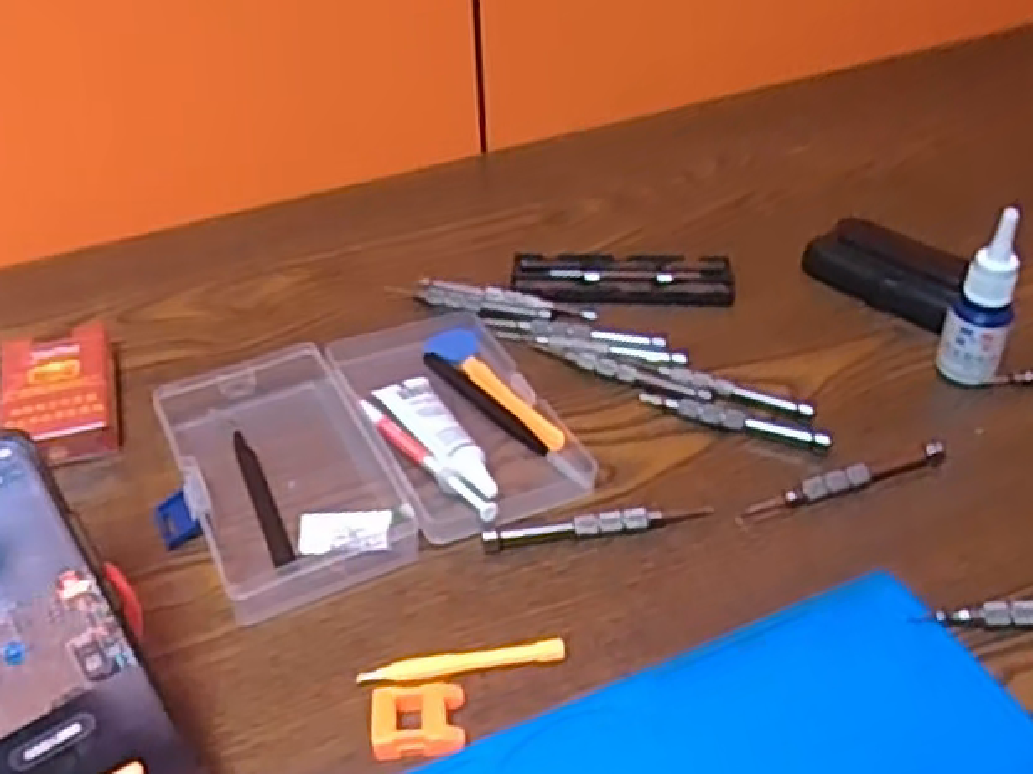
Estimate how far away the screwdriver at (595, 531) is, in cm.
49.0
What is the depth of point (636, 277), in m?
0.636
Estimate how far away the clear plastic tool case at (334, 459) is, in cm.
53.3
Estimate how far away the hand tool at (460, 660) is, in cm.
43.7
